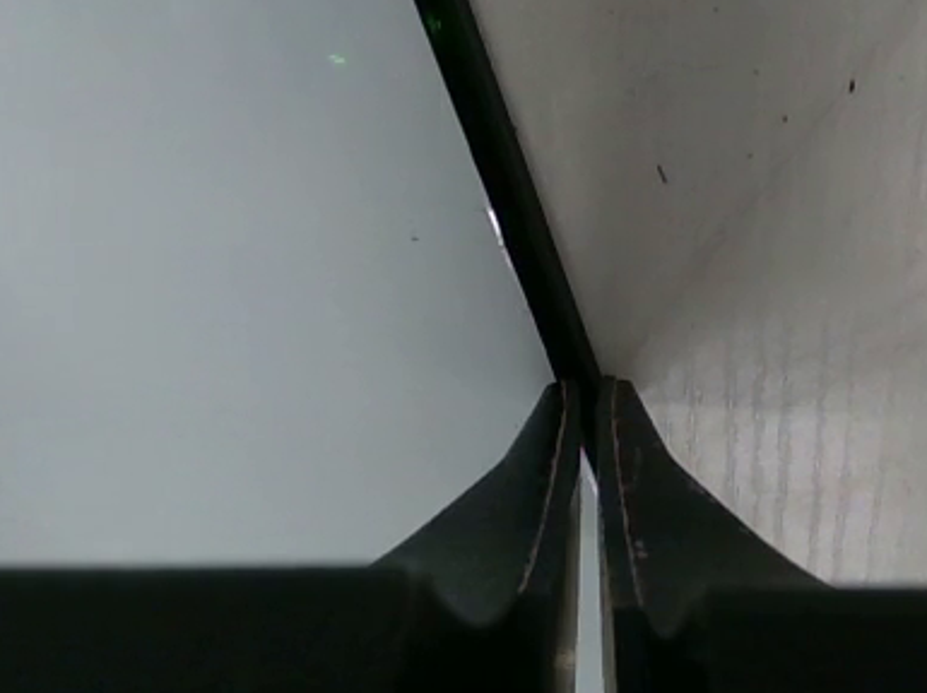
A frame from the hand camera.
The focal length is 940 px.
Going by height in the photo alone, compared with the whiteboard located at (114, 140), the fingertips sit lower.
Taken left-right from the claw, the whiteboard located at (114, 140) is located 7.6 cm left.
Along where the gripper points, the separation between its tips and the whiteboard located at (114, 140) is 3.3 cm.
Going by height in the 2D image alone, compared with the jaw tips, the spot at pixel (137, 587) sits lower.
